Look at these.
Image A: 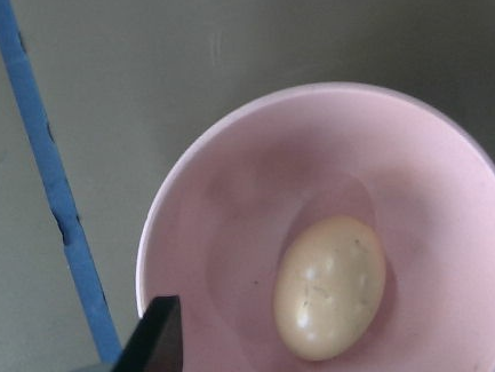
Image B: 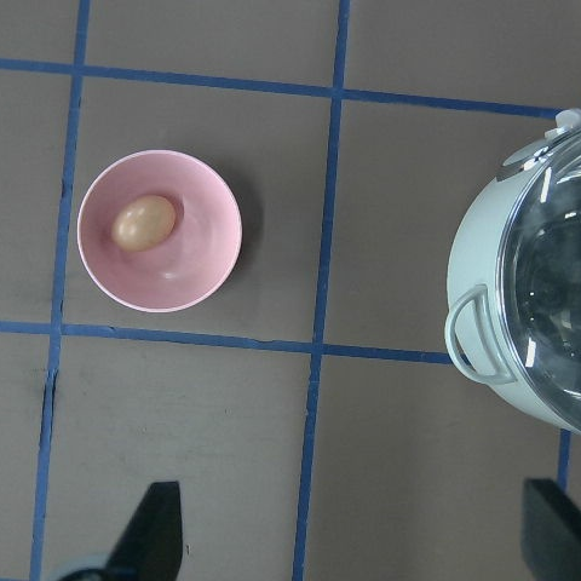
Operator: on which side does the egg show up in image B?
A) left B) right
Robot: A
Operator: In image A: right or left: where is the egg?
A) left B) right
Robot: B
